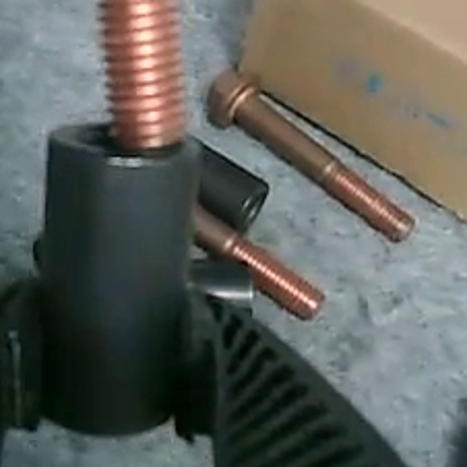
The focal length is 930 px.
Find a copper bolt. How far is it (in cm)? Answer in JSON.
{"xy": [234, 102], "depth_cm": 28.9}
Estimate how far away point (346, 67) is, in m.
0.28
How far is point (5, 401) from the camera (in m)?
0.11
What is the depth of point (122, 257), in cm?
11.3
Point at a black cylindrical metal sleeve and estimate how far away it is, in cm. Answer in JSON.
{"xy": [116, 251], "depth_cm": 11.3}
